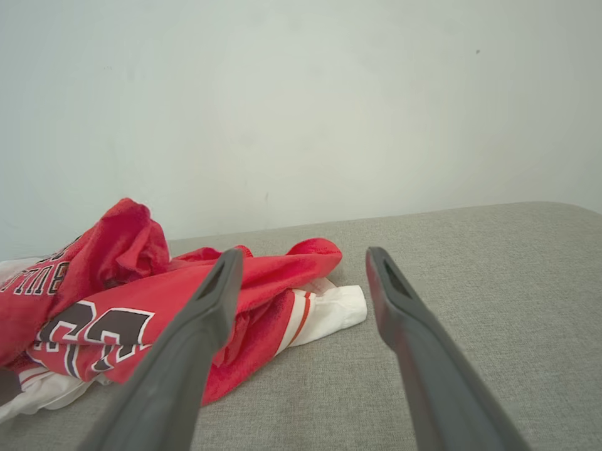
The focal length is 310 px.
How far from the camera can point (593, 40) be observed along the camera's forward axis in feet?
1.45

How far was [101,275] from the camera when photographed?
236 millimetres

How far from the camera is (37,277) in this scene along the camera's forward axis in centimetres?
22.6

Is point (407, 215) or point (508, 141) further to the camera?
point (508, 141)

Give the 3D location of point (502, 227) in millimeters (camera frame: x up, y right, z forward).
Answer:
(-3, 244, 360)

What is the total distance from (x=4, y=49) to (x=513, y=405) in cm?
83.1

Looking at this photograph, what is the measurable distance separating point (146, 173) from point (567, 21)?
2.464 feet

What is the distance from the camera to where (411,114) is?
0.51 meters

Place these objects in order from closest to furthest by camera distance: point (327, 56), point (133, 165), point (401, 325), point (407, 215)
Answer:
point (401, 325)
point (407, 215)
point (327, 56)
point (133, 165)

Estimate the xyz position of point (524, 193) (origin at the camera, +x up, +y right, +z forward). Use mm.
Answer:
(59, 417, 550)

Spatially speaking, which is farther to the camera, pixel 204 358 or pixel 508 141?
pixel 508 141

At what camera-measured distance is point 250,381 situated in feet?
0.71

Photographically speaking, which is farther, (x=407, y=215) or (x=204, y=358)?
(x=407, y=215)

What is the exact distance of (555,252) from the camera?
30.1cm

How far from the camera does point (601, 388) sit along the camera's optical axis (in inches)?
6.84

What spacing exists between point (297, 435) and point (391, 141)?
47.2cm

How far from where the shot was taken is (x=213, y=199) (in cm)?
60.4

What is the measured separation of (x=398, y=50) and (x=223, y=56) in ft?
0.92

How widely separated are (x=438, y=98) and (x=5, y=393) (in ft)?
2.06

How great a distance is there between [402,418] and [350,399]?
3.3 centimetres

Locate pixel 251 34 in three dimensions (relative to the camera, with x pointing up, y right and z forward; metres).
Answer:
(0.300, -0.077, 0.480)

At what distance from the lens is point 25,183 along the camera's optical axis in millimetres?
623

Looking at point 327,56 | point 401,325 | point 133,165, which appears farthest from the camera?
point 133,165
